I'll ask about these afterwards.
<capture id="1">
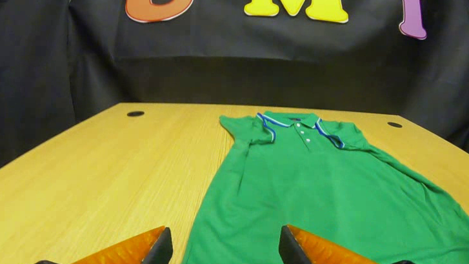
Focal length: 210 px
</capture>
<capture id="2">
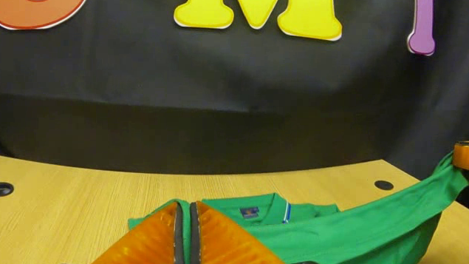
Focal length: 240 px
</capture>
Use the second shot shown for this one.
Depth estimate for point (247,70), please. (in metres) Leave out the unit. 0.396
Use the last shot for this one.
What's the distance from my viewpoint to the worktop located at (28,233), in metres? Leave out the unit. 0.197
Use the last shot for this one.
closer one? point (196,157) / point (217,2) point (217,2)
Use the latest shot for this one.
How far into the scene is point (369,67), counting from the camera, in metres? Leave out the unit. 0.472
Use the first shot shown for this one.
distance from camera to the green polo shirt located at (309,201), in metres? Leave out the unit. 0.240
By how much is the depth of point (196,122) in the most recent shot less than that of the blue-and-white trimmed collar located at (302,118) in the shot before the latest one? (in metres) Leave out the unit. 0.090
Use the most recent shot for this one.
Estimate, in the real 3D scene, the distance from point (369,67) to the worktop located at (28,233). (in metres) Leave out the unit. 0.720
